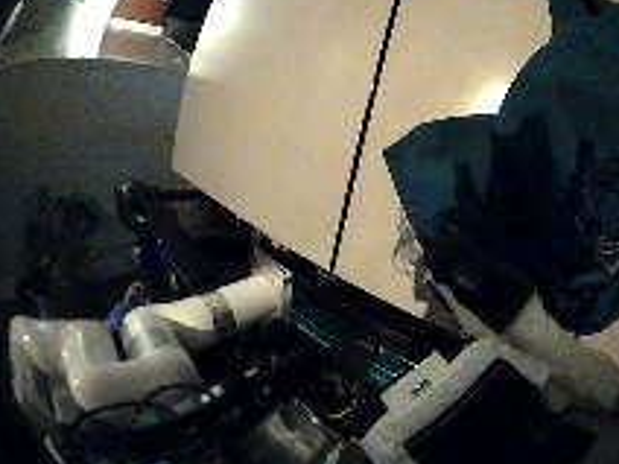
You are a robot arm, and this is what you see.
Camera distance of the spot at pixel 328,299? Reply in plain English.
Relative to the camera, the spot at pixel 328,299 sits at a depth of 420 millimeters.
What depth does the camera see the spot at pixel 392,363 at? Reply in plain English.
The spot at pixel 392,363 is at a depth of 346 millimeters.
Which has the larger distance to the camera, the spot at pixel 255,170 or the spot at pixel 194,272? Reply in plain English.
Of the spot at pixel 255,170 and the spot at pixel 194,272, the one farther from the camera is the spot at pixel 194,272.
Estimate how far the spot at pixel 500,89 lies from the spot at pixel 194,272 in the physical scene. Reply in plain English.
Straight-line distance, the spot at pixel 194,272 to the spot at pixel 500,89: 716 millimeters.
How far back from the spot at pixel 328,229 is the spot at pixel 173,234 along the optical axis? Reply in plain English.
Seen from the camera, the spot at pixel 173,234 lies further off than the spot at pixel 328,229 by about 403 millimeters.
how far is the spot at pixel 328,229 from the spot at pixel 392,363 in real life
Reply in plain English.
Going straight from the spot at pixel 392,363 to the spot at pixel 328,229 covers 268 millimeters.
Can you tell how far the spot at pixel 500,89 is from the camera? Reply in plain English.
Judging by eye, the spot at pixel 500,89 is 142 millimeters from the camera.
